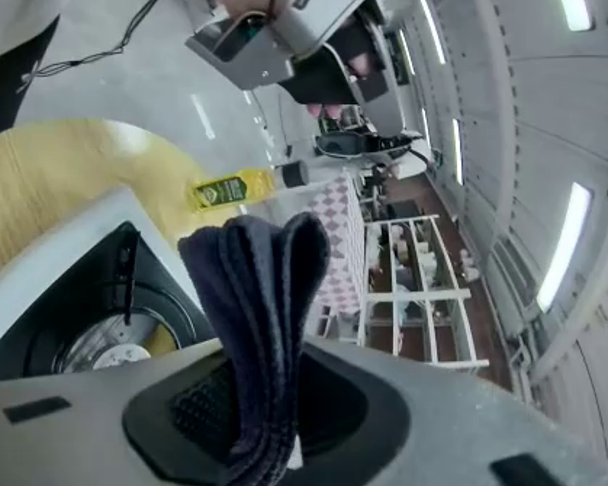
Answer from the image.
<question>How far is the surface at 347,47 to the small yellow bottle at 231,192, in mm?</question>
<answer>238mm.</answer>
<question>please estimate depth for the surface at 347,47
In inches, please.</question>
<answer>4.6in.</answer>
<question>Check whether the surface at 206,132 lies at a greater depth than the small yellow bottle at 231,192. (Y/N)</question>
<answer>Y.</answer>
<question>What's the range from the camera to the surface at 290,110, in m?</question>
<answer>2.680m.</answer>
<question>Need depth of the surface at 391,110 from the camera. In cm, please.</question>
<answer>15.5cm.</answer>
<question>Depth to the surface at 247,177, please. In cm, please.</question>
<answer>28.8cm.</answer>
